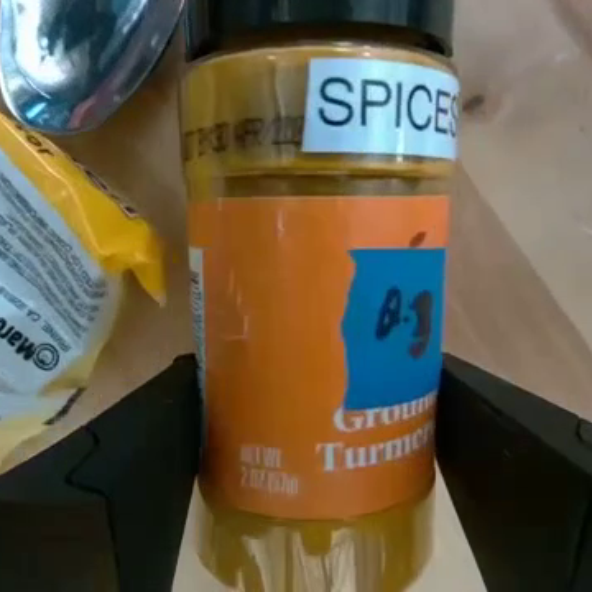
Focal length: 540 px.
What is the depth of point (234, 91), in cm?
6.7
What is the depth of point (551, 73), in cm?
9.7
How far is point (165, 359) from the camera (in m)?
0.117
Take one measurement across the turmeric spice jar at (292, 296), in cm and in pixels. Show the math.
Physical size ≈ 3.7 cm
Edge pixels: (193, 296), (444, 296)
Size in pixels = 444 - 193 = 251 px
